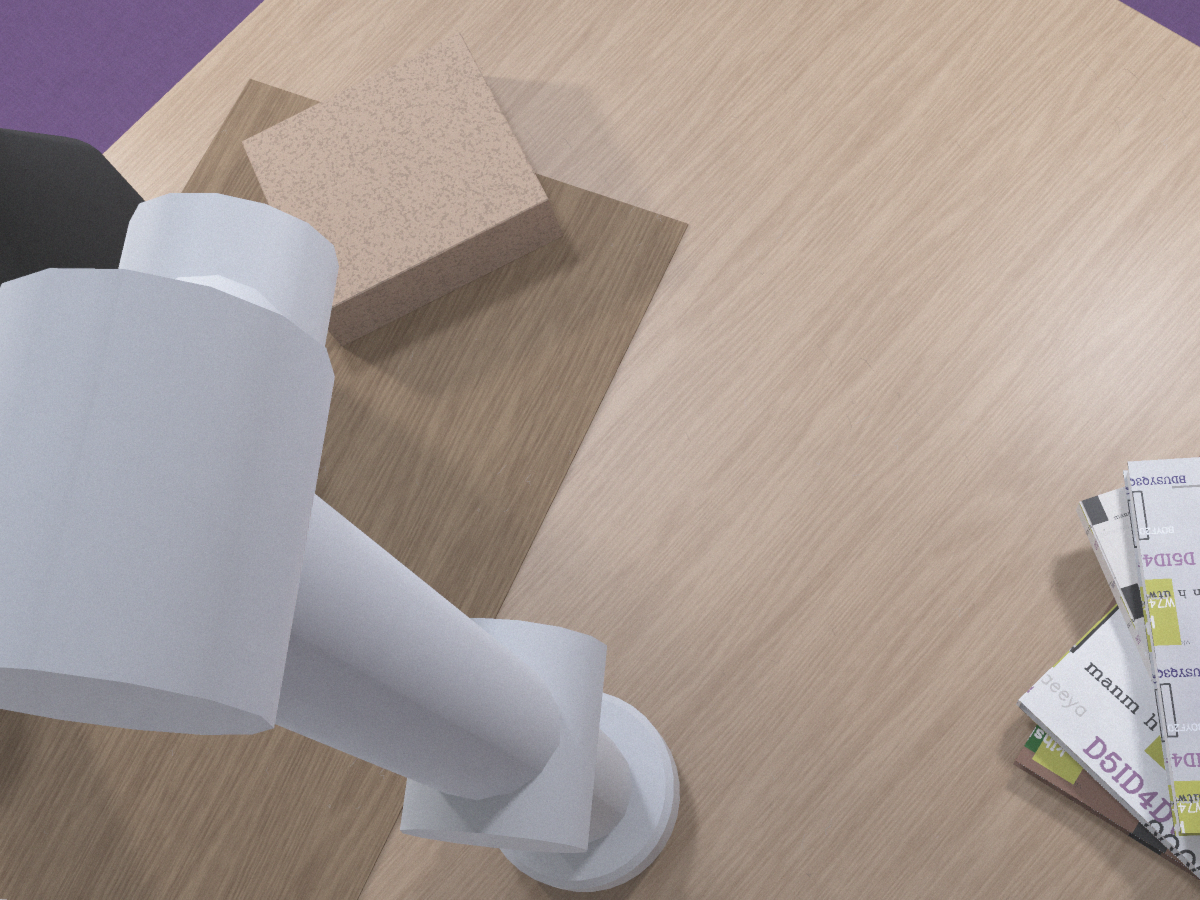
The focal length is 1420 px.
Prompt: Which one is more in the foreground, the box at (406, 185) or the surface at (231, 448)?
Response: the surface at (231, 448)

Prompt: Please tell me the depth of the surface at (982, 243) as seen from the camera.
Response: 876 mm

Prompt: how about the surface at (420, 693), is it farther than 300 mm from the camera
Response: yes

